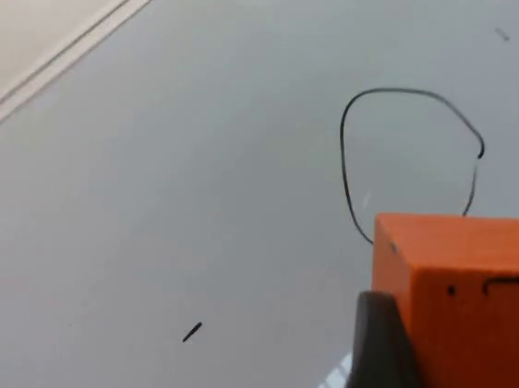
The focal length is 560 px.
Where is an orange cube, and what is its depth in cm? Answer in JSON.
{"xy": [489, 299], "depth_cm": 9.8}
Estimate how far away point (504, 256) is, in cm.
10.8
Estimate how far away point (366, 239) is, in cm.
33.3
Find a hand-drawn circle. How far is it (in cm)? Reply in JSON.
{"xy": [411, 162], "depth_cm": 34.7}
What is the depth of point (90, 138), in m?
0.340
